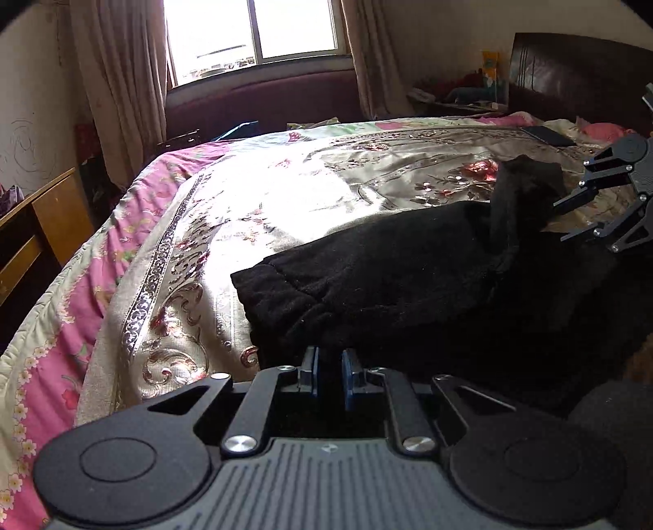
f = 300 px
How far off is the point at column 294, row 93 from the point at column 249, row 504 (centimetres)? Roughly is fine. 227 centimetres
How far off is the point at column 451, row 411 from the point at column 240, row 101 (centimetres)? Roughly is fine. 222 centimetres
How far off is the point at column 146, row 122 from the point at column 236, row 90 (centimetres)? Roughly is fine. 66 centimetres
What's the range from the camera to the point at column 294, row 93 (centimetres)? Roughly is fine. 184 centimetres
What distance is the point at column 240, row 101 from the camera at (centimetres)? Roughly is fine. 177 centimetres
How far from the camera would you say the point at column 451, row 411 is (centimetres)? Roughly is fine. 7 centimetres
